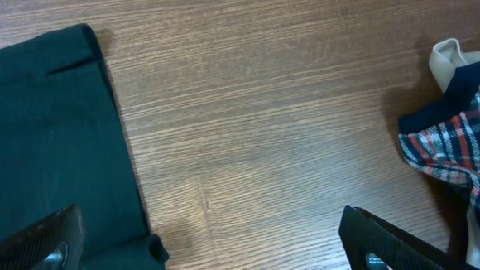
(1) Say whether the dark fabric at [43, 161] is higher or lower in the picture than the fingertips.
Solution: higher
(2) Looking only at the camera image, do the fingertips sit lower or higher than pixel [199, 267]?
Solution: higher
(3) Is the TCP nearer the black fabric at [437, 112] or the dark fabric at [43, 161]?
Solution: dark fabric
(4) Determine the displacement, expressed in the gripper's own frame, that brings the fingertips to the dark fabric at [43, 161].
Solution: 14.7 cm left, 5.3 cm down, 11.5 cm forward
